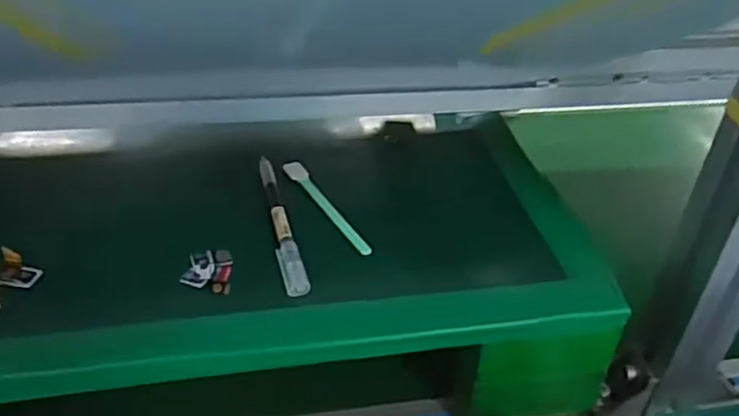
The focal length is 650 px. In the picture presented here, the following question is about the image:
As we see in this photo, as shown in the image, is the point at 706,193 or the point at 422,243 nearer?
the point at 706,193

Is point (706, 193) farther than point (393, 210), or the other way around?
point (393, 210)

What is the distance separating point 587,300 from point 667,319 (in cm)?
6.3

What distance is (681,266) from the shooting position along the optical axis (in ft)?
1.35

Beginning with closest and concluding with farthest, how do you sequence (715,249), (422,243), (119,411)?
(715,249) < (119,411) < (422,243)

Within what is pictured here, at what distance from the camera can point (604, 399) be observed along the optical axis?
464mm

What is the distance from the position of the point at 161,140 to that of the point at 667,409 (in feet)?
1.49

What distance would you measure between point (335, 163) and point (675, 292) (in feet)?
1.00

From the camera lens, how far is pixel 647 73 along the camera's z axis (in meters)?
0.43

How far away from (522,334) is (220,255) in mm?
193

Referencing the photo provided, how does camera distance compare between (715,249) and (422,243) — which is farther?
(422,243)

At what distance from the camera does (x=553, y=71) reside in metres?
0.42

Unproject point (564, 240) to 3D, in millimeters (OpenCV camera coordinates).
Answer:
(130, 22, 436)

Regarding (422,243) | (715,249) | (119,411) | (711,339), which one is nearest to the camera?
(715,249)

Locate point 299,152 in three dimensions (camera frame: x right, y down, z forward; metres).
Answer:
(-0.065, -0.051, 0.600)

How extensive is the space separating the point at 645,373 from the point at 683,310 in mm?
65

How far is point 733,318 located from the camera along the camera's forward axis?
406 millimetres

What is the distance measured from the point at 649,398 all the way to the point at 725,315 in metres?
0.08

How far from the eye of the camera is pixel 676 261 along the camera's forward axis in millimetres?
416

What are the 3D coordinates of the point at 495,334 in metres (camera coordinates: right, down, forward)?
(0.076, 0.076, 0.394)

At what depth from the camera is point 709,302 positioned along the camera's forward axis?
39.1 centimetres

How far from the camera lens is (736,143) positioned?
34.8 centimetres

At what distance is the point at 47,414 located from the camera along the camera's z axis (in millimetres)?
481
